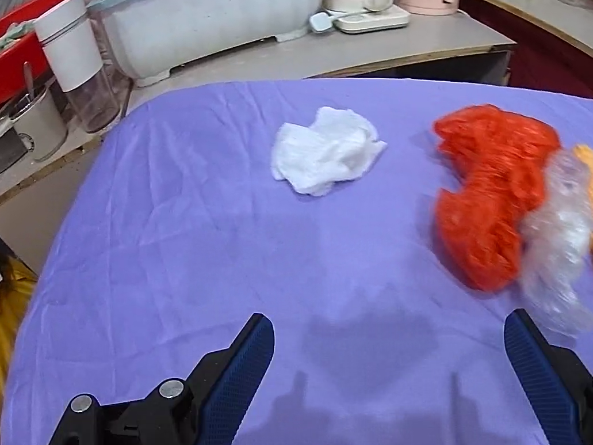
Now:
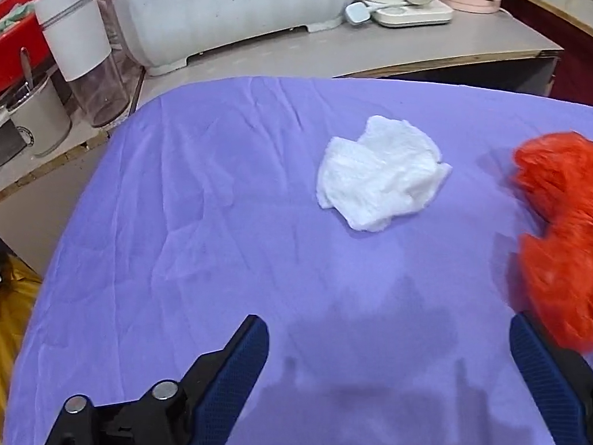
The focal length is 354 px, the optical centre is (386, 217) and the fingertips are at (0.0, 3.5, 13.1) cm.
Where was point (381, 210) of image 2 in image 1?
[319, 176]
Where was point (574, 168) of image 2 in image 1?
[484, 132]
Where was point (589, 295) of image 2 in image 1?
[493, 232]
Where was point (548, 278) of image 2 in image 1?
[454, 219]
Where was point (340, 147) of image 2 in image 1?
[290, 131]
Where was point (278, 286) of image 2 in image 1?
[240, 242]
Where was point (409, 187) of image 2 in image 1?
[343, 157]
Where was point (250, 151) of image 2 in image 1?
[221, 141]
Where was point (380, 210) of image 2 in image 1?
[319, 176]
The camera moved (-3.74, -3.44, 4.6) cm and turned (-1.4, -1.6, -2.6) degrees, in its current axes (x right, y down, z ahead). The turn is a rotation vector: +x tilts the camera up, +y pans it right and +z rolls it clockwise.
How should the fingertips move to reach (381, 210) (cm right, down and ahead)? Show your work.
In image 1: (319, 176)
Lens distortion: small
With the camera's turn undone = (319, 176) rotated by (1.4, 1.6, 2.6) degrees = (331, 165)
Shift in x = 331 - 381 = -50 px
Pixels from centre = 331 - 386 = -55 px
Depth = (focal length * move right - pixels from centre * move ahead) / shift = (354 * (-3.74) - (-55) * 4.6) / (-50) = (-1323.96 - (-253)) / (-50) = -1070.96 / (-50) = 21.4 cm
Right of the camera = (x - centre x) * depth / focal length = (381 - 386) * 21.4 / 354 = -0.3 cm
Down from the camera = (y - centre y) * depth / focal length = (210 - 217) * 21.4 / 354 = -0.4 cm
From the fingertips = (right, down, depth) - fingertips = (-0.3, -0.4, 21.4) - (0.0, 3.5, 13.1) = (-0.3, -3.9, 8.3) cm
Between the fingers? no
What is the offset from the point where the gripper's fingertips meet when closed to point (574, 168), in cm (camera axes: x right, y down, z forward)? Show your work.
In image 1: (484, 132)
Lens distortion: too large to triangulate
Depth: about 20.6 cm
Right of the camera: about 12.2 cm
Down from the camera: about -3.2 cm
From the fingertips = (right, down, depth) - fingertips = (12.2, -3.2, 20.6) - (0.0, 3.5, 13.1) = (12.2, -6.7, 7.5) cm
Between the fingers? no
